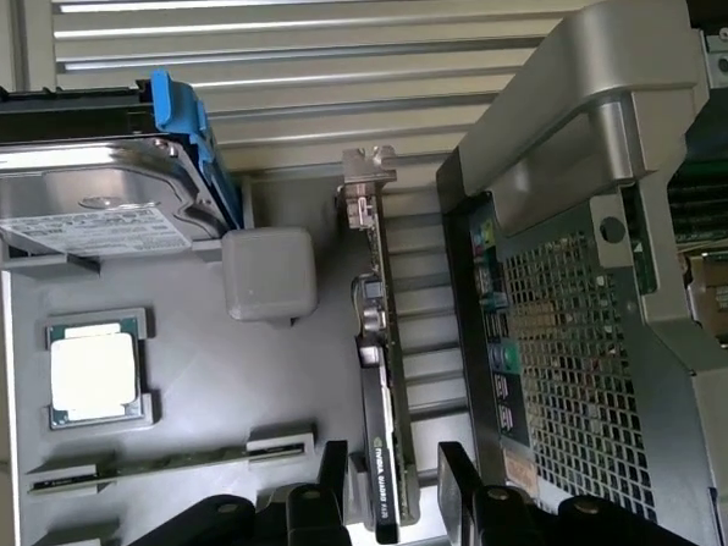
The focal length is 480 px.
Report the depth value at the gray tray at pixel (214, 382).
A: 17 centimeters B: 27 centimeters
B
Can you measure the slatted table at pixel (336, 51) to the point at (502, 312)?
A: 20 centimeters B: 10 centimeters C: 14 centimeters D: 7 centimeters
A
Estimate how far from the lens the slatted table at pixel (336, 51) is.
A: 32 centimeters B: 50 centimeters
A
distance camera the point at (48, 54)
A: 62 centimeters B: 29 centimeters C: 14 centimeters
B
